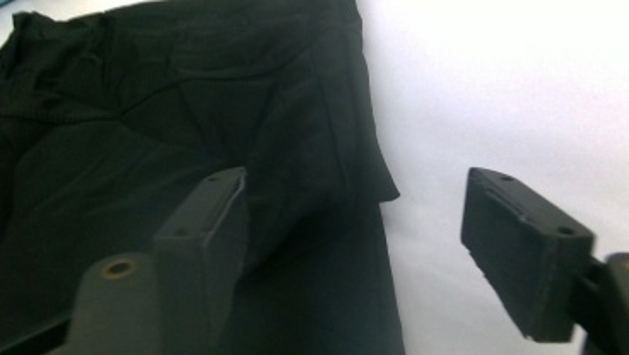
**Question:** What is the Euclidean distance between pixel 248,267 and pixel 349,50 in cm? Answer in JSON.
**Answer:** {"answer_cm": 12}

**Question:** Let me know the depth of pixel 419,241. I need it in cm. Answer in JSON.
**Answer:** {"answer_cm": 14}

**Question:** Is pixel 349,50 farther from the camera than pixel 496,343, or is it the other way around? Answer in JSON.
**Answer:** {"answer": "pixel 349,50"}

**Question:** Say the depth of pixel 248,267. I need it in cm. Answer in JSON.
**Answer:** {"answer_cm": 14}

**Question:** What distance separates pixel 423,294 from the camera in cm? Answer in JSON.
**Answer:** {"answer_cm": 13}

